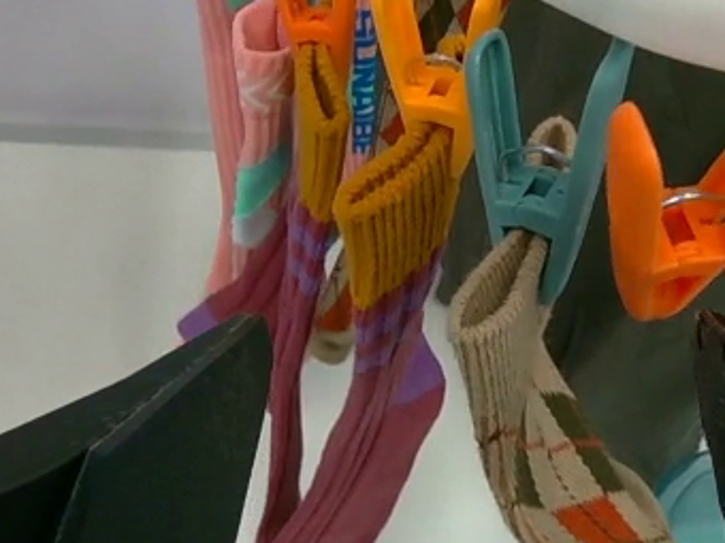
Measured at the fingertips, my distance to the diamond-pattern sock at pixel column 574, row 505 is 10 centimetres.
